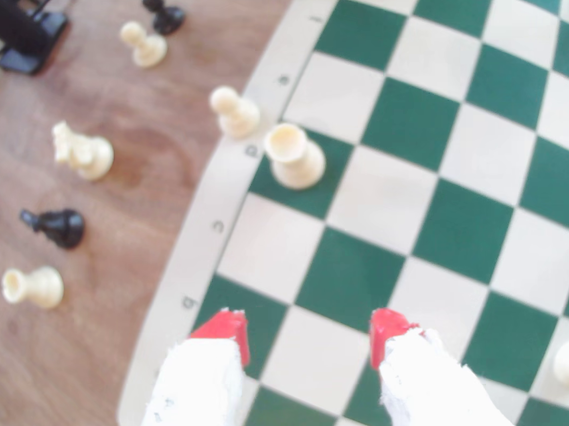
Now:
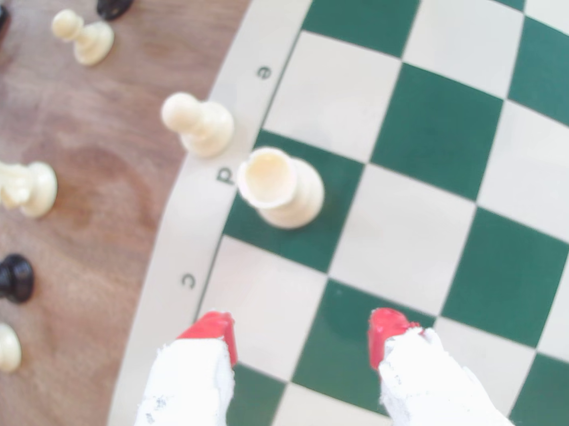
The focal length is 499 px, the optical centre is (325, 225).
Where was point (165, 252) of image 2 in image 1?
[201, 205]
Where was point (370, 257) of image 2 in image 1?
[357, 211]
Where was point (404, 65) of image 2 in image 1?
[387, 78]
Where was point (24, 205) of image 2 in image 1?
[85, 168]
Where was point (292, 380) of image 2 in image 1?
[295, 303]
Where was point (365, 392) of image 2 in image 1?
[355, 317]
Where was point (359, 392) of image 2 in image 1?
[352, 315]
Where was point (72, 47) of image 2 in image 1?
[131, 52]
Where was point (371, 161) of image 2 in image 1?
[360, 143]
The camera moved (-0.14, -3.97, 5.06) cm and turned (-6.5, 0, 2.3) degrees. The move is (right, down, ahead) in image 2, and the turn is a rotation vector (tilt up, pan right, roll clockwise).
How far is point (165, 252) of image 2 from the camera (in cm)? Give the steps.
In image 1: (201, 205)
Lens distortion: too large to triangulate
Depth ~ 16.0 cm
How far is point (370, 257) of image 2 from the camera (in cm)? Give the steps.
In image 1: (357, 211)
Lens distortion: small
With the camera's turn undone = (357, 211) rotated by (6.5, 0, -2.3) degrees = (356, 153)
Shift in y = 153 - 257 = -104 px
Pixels from centre = 153 - 225 = -72 px
Depth = (focal length * move down - pixels from centre * move ahead) / shift = (499 * (-3.97) - (-72) * 5.06) / (-104) = (-1981.03 - (-364.32)) / (-104) = -1616.71 / (-104) = 15.5 cm
